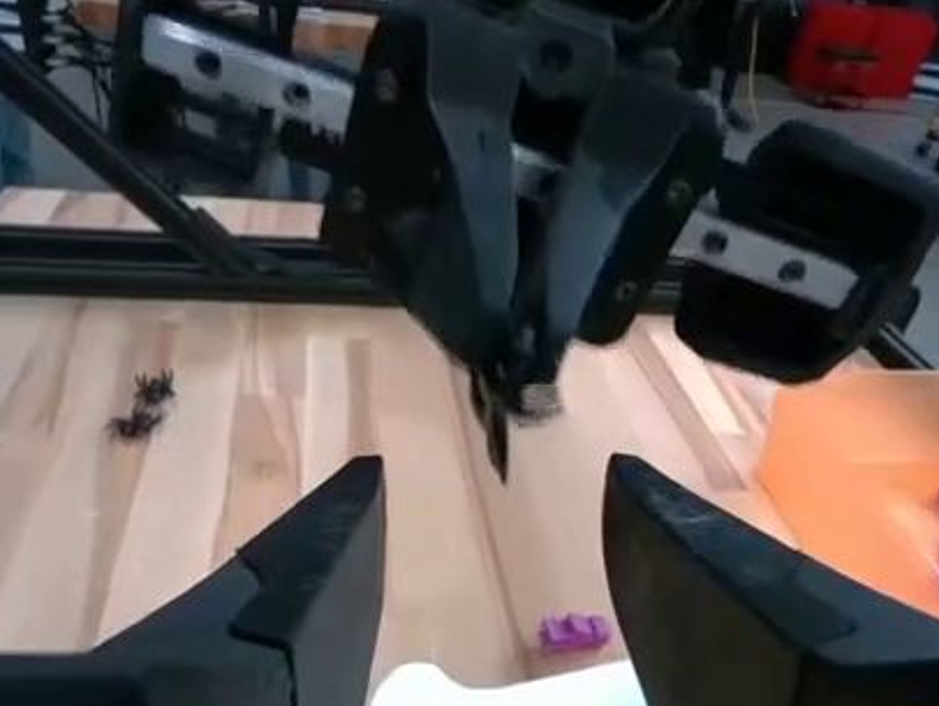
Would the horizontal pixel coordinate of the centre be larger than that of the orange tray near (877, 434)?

No.

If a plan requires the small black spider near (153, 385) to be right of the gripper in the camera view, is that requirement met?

No.

